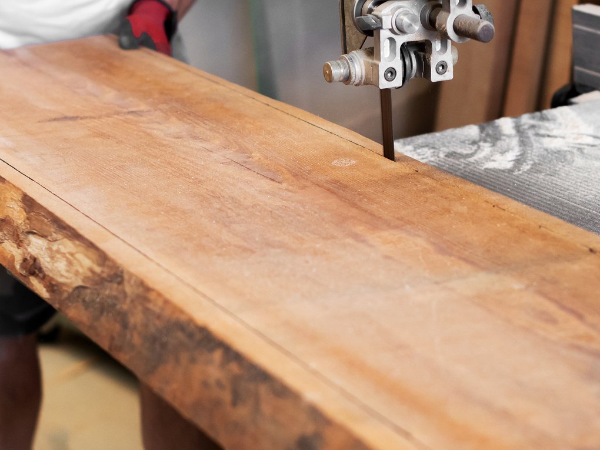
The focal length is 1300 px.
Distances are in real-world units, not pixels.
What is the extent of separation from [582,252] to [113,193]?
1.63 ft

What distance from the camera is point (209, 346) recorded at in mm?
1028

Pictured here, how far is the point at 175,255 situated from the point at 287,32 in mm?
2236

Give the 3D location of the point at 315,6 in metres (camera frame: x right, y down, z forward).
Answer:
(0.04, -0.55, 3.32)

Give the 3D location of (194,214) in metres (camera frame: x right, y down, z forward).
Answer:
(-0.11, -0.01, 1.30)

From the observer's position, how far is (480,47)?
9.31 feet

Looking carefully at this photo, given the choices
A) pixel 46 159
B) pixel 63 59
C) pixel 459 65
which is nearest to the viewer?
pixel 46 159

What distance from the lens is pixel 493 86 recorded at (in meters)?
2.84

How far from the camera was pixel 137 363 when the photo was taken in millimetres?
1109

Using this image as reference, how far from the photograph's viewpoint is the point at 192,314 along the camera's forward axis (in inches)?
41.9

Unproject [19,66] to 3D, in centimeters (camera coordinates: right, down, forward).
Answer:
(-43, -24, 200)

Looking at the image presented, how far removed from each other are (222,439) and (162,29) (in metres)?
1.34

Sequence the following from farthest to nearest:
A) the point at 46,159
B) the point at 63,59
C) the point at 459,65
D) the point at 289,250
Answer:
the point at 459,65 → the point at 63,59 → the point at 46,159 → the point at 289,250

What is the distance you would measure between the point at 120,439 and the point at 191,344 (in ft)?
7.20

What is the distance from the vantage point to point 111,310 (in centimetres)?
117

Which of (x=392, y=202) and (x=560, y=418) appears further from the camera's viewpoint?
(x=392, y=202)

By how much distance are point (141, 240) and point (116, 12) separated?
1.27m

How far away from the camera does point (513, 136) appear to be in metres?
1.70

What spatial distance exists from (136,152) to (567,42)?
136 centimetres

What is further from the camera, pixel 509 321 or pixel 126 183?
pixel 126 183

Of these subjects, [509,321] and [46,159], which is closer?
[509,321]

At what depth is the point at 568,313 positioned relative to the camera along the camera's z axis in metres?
1.04

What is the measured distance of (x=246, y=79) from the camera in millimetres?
3447
